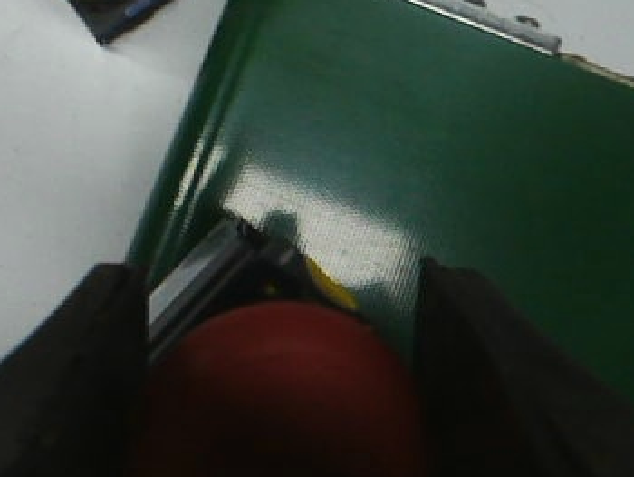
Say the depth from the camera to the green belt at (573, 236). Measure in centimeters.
21.8 centimeters
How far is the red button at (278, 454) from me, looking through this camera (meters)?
0.111 meters
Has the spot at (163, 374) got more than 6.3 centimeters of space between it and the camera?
yes
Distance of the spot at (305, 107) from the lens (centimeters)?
20.7 centimeters
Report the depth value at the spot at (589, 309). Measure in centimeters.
22.0 centimeters
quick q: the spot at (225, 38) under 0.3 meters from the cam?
yes
